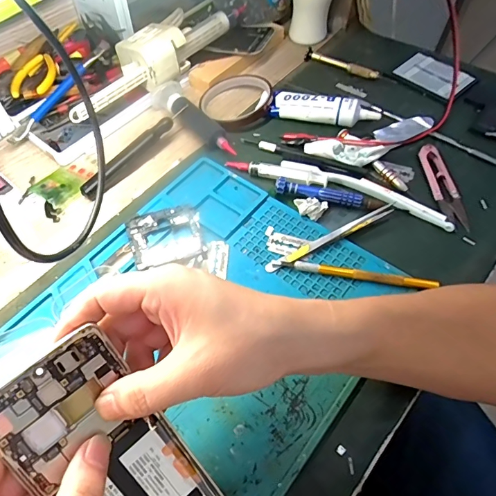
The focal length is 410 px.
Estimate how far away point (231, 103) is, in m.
0.48
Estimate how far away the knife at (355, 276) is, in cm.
34.9
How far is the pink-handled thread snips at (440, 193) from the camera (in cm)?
40.2
